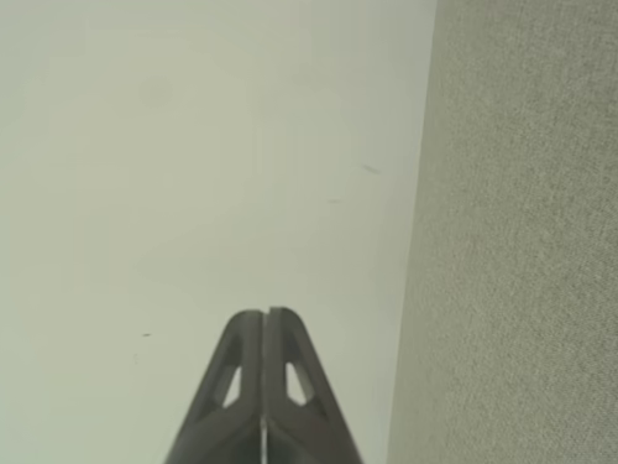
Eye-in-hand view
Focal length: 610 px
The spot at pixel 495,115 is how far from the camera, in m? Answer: About 0.294 m.
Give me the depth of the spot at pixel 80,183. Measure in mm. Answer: The spot at pixel 80,183 sits about 567 mm away.
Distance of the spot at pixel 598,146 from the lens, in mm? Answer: Approximately 211 mm.
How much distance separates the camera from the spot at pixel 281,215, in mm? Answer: The depth is 610 mm.
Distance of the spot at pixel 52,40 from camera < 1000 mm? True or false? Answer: true
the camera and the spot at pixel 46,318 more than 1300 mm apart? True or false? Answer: false
